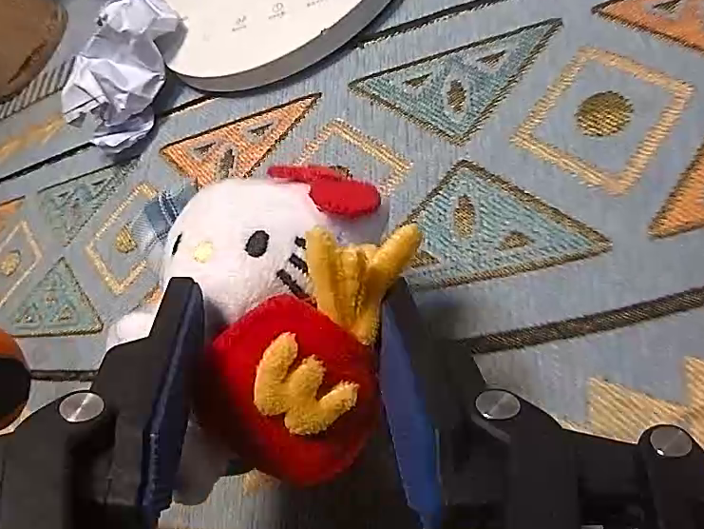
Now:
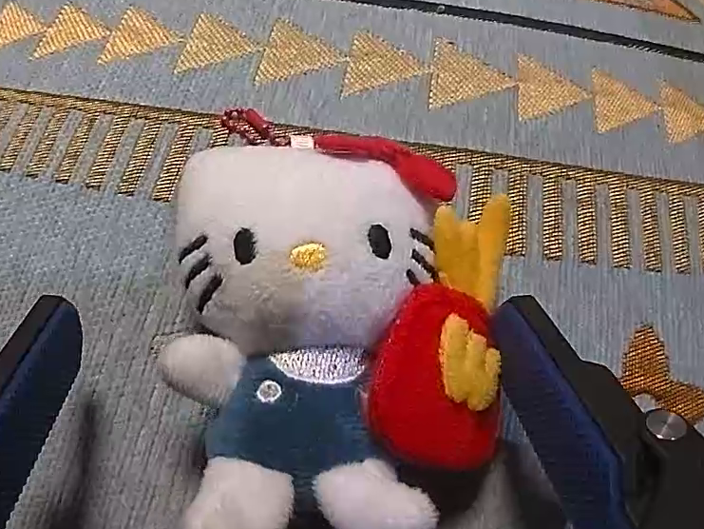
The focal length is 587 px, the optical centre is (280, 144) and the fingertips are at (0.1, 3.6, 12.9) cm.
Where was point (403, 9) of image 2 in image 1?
[543, 345]
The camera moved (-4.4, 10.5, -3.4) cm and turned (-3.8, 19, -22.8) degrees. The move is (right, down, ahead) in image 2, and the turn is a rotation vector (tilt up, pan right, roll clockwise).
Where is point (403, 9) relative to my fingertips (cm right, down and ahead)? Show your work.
Match in image 1: (543, 345)
Lens distortion: too large to triangulate
Estimated depth: about 19.3 cm
Right of the camera: about 4.2 cm
Down from the camera: about -4.6 cm
From the fingertips = (right, down, depth) - fingertips = (4.2, -4.6, 19.3) - (0.1, 3.6, 12.9) = (4.1, -8.2, 6.4) cm
Between the fingers? no
